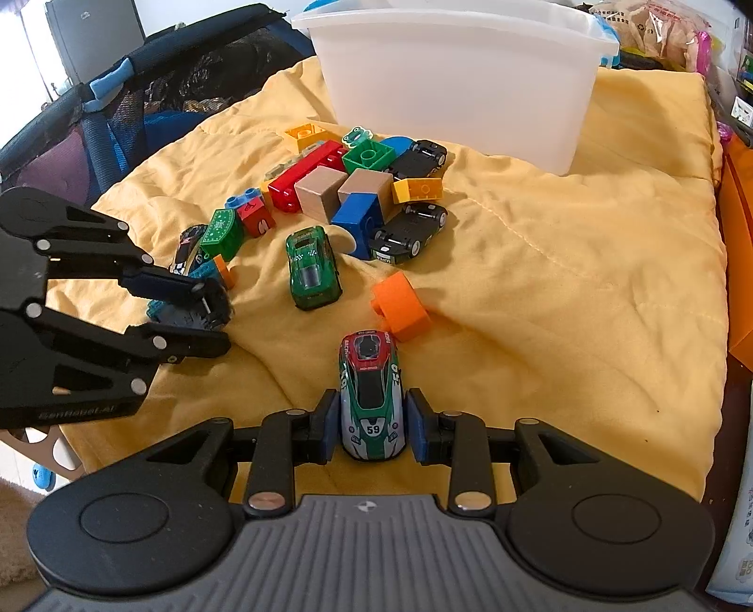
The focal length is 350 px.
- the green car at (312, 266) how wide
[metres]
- About 0.028 m across.
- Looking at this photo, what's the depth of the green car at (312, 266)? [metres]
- Its depth is about 0.198 m.
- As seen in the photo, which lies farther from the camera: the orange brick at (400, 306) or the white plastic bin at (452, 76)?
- It would be the white plastic bin.
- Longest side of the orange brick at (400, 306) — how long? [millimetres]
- Probably 35 mm.
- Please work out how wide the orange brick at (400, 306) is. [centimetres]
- Just about 2.2 cm.
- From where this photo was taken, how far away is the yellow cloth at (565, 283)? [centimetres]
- The yellow cloth at (565, 283) sits about 18.7 cm away.
